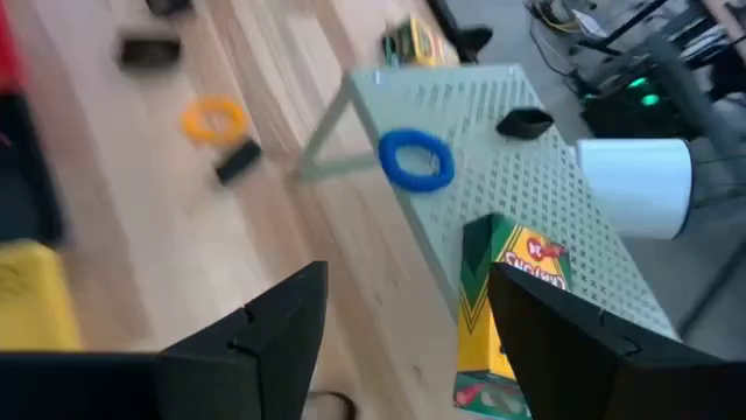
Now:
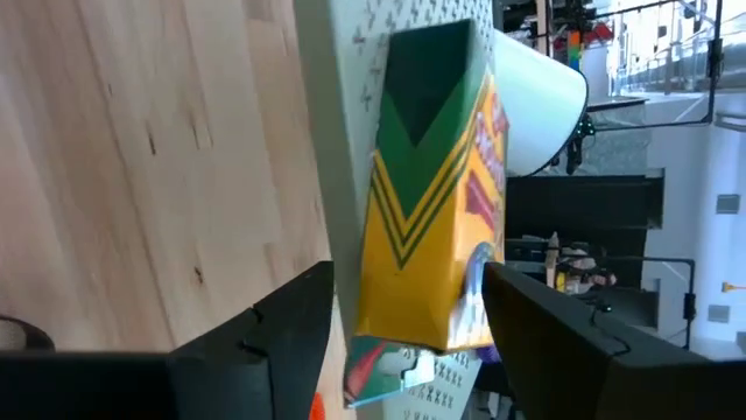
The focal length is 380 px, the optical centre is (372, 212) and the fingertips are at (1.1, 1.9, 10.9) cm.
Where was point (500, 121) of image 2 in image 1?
[546, 250]
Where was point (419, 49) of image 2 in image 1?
[473, 231]
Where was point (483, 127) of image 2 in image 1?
[515, 260]
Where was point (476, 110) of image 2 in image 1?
[504, 252]
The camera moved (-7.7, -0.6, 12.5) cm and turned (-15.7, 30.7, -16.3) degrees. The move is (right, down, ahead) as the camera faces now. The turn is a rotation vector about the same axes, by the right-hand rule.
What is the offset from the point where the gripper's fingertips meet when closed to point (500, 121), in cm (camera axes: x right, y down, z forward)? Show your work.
Same point in image 1: (546, 250)
Lens distortion: small
Without the rotation = (546, 250) rotated by (15.7, -30.7, 16.3) degrees = (331, 161)
Disparity in x = 331 - 500 = -169 px
Pixels from centre = 331 - 372 = -41 px
Depth = (focal length * move right - pixels from centre * move ahead) / disparity = (380 * (-7.7) - (-41) * 12.5) / (-169) = (-2926 - (-512.5)) / (-169) = -2413.5 / (-169) = 14.3 cm
Right of the camera = (x - centre x) * depth / focal length = (500 - 372) * 14.3 / 380 = 4.8 cm
Down from the camera = (y - centre y) * depth / focal length = (121 - 212) * 14.3 / 380 = -3.4 cm
Offset = (right, down, depth) - fingertips = (4.8, -3.4, 14.3) - (1.1, 1.9, 10.9) = (3.7, -5.3, 3.4) cm
Between the fingers? no
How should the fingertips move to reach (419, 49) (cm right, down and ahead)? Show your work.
Same point in image 1: (473, 231)
Lens distortion: small
Without the rotation = (473, 231) rotated by (15.7, -30.7, 16.3) degrees = (272, 122)
Disparity in x = 272 - 419 = -147 px
Pixels from centre = 272 - 372 = -100 px
Depth = (focal length * move right - pixels from centre * move ahead) / disparity = (380 * (-7.7) - (-100) * 12.5) / (-147) = (-2926 - (-1250)) / (-147) = -1676 / (-147) = 11.4 cm
Right of the camera = (x - centre x) * depth / focal length = (419 - 372) * 11.4 / 380 = 1.4 cm
Down from the camera = (y - centre y) * depth / focal length = (49 - 212) * 11.4 / 380 = -4.9 cm
Offset = (right, down, depth) - fingertips = (1.4, -4.9, 11.4) - (1.1, 1.9, 10.9) = (0.3, -6.8, 0.5) cm
Between the fingers? no
